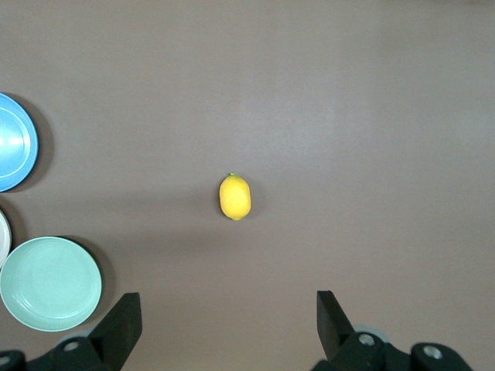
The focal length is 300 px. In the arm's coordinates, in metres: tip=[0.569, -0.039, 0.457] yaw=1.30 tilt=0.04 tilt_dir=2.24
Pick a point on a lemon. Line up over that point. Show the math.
Lemon: at (234, 188)
Spot straight below the gripper: (236, 201)
Error right in the picture ≈ -0.003 m
Error up in the picture ≈ 0.022 m
Picture right, in the arm's axes = (cos(yaw), sin(yaw)) = (cos(1.30), sin(1.30)) = (0.267, 0.964)
Picture up, in the arm's axes = (-sin(yaw), cos(yaw)) = (-0.964, 0.267)
Move = error right · picture right + error up · picture up = -0.003 · (0.267, 0.964) + 0.022 · (-0.964, 0.267) = (-0.022, 0.003) m
Target = tip + move = (0.569, -0.039) + (-0.022, 0.003) = (0.547, -0.036) m
Length of the move = √((-0.022)² + 0.003²) = 0.022 m
Lined up to begin with (within 0.02 m)? 0.022 ≥ 0.02, so no
